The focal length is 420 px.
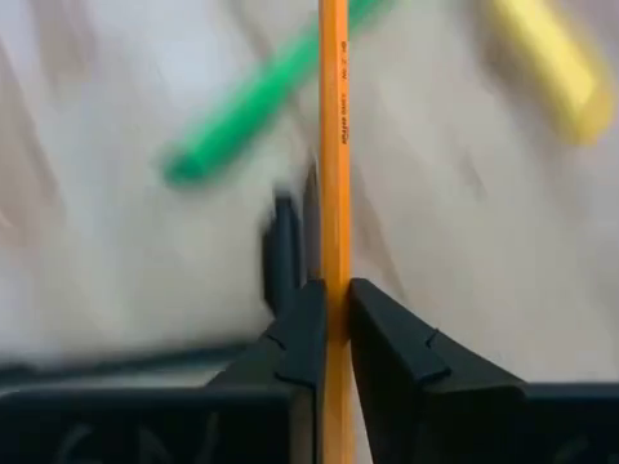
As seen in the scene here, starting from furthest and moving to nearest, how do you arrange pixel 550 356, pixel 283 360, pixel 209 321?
pixel 209 321 > pixel 550 356 > pixel 283 360

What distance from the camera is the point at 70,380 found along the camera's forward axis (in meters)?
0.167

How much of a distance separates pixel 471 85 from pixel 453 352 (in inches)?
4.79

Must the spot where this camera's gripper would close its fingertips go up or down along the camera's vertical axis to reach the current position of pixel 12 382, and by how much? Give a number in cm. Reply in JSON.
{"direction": "down", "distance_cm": 4.4}

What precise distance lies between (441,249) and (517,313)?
34mm

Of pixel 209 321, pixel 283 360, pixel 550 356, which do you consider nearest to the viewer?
pixel 283 360

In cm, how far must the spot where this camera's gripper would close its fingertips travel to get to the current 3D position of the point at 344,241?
2.0

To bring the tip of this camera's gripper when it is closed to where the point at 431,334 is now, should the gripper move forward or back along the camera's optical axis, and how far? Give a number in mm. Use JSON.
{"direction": "back", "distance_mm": 36}

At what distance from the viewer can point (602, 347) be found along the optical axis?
0.139 meters

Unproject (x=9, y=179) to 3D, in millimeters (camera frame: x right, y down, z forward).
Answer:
(-135, -23, 185)

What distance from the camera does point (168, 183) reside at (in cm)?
17.2

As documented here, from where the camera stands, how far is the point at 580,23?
5.99 inches

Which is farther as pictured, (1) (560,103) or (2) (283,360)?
(1) (560,103)

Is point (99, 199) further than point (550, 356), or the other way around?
point (99, 199)

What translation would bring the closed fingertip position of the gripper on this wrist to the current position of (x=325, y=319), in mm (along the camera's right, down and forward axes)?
(-7, -2, -27)

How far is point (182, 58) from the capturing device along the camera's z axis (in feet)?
0.581

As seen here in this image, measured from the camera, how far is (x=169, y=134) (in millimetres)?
174

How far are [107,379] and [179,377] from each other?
0.031 m

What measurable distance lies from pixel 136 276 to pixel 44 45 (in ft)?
0.386

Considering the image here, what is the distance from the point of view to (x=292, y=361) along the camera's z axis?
0.064 meters

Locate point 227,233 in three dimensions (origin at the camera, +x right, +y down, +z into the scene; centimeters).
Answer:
(-3.2, 0.1, 16.5)

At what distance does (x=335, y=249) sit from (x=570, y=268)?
0.096 metres

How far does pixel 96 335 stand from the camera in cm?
17.0

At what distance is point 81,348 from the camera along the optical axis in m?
0.170

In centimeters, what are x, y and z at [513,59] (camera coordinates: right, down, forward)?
(7.6, -6.4, 15.4)

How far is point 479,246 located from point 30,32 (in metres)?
0.218
